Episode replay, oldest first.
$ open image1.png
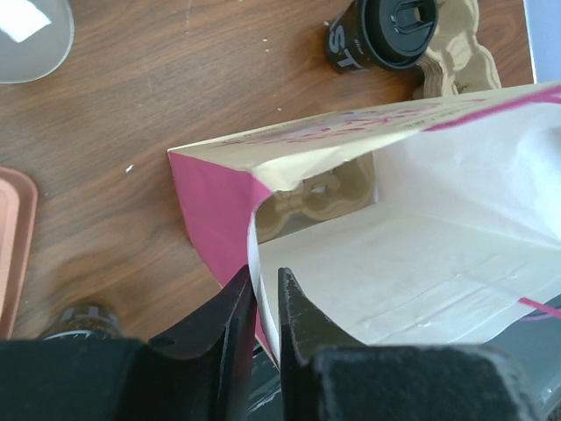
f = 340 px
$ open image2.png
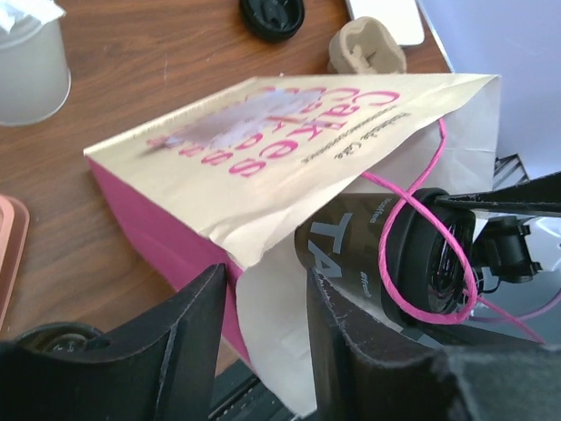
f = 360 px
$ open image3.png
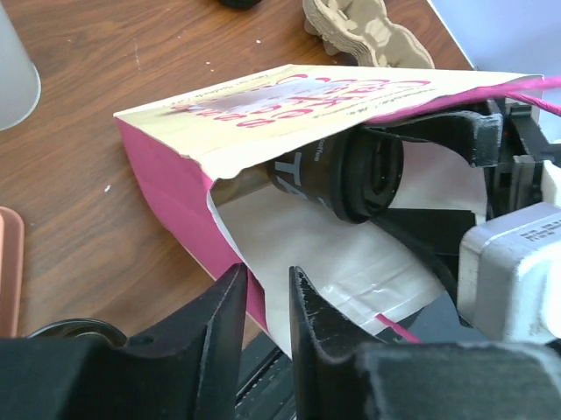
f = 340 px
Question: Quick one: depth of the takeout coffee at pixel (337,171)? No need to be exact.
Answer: 24 cm

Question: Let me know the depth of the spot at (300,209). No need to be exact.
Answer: 34 cm

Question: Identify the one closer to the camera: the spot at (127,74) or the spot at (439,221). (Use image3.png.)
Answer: The spot at (439,221)

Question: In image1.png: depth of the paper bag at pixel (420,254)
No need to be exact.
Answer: 29 cm

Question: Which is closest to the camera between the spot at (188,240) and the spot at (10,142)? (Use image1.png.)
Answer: The spot at (10,142)

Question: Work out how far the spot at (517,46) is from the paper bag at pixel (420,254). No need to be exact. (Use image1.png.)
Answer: 48 cm

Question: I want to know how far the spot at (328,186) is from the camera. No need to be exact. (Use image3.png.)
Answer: 25 cm

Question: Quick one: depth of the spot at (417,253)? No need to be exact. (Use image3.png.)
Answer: 24 cm

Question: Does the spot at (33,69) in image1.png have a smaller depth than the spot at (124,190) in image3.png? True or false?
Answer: True

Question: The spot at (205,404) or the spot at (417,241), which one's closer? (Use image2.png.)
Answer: The spot at (205,404)

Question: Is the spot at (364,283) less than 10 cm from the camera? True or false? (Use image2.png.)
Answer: False

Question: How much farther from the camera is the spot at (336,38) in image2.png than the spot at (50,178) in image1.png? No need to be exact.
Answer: 17 cm

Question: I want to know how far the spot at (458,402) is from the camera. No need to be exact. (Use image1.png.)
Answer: 3 cm

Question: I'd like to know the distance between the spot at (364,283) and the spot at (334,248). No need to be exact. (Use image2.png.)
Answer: 3 cm

